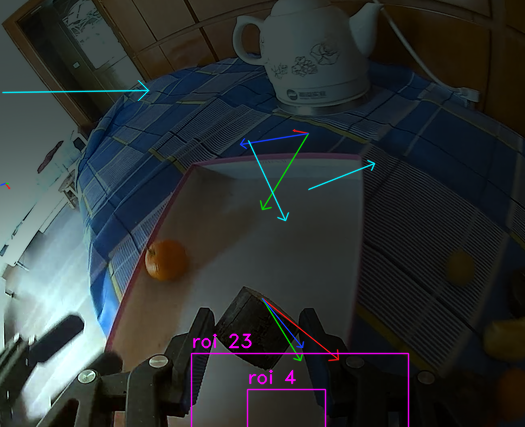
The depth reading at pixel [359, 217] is 171 mm.
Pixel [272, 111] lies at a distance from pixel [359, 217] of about 260 mm.
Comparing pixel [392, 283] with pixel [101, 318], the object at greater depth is pixel [101, 318].
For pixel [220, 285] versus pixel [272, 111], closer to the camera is pixel [220, 285].
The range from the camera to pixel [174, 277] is 208 mm.
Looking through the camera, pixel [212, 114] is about 405 mm away.
